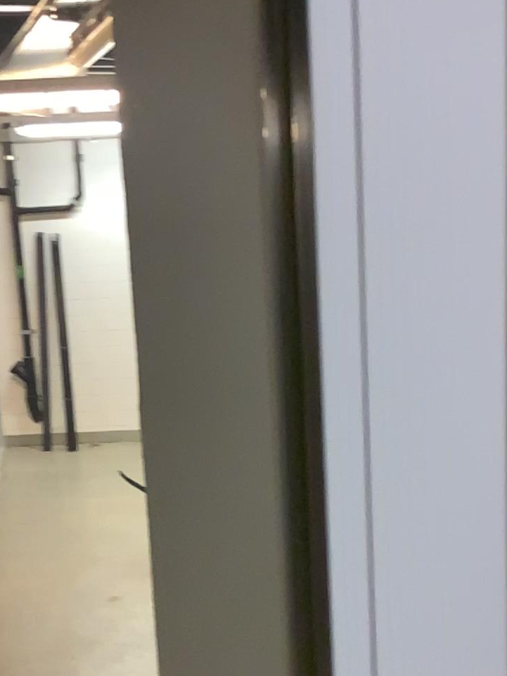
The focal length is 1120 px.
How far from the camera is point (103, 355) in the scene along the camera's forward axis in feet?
8.86

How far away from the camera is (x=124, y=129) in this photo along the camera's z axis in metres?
1.25

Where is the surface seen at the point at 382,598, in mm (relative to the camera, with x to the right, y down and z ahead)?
(59, 119, 505)

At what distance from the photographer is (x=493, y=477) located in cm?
52

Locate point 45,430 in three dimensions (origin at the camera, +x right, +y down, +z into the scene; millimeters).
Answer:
(-493, 217, 2652)

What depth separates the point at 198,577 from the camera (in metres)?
1.13

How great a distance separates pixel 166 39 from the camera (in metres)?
1.07

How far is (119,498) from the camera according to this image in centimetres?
271

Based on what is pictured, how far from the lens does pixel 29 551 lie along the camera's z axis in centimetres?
264

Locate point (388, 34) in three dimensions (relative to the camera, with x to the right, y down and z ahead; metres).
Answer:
(0.06, -0.13, 0.48)

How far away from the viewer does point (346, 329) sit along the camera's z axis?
0.48m

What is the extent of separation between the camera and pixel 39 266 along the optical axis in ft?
8.58
